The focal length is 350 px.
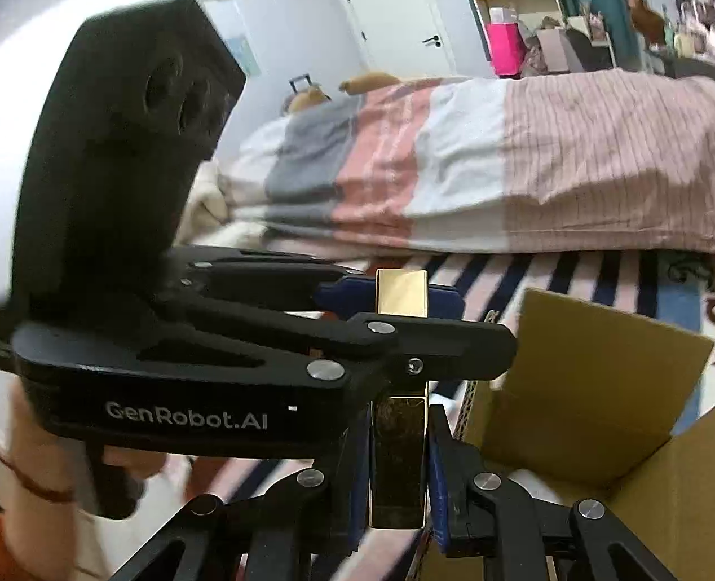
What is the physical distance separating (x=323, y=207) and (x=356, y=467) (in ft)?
1.984

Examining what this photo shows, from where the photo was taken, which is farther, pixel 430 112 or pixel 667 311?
pixel 430 112

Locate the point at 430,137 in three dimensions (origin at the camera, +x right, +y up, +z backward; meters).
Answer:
(0.114, 0.255, -0.528)

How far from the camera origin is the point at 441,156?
1.661 feet

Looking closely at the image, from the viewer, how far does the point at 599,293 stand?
375 millimetres

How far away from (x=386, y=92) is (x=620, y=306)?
0.589 m

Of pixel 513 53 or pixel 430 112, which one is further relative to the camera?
pixel 513 53

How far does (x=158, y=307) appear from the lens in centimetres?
7.6

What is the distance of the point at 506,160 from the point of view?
17.17 inches

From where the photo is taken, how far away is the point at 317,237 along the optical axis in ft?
2.204

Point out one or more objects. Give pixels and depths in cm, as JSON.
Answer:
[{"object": "open cardboard box", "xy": [591, 409], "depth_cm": 17.0}, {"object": "gold rectangular box", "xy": [397, 466], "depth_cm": 10.1}]

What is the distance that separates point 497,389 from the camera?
204mm

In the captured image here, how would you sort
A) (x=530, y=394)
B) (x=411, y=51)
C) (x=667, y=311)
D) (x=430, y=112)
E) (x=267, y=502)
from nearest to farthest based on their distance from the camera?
(x=267, y=502) → (x=530, y=394) → (x=667, y=311) → (x=430, y=112) → (x=411, y=51)

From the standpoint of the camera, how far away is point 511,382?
0.195 metres

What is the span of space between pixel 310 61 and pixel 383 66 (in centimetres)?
75.7

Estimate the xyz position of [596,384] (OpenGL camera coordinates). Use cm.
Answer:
(13.9, -5.3, -16.2)

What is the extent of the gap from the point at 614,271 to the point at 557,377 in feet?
1.099

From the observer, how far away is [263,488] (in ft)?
1.093
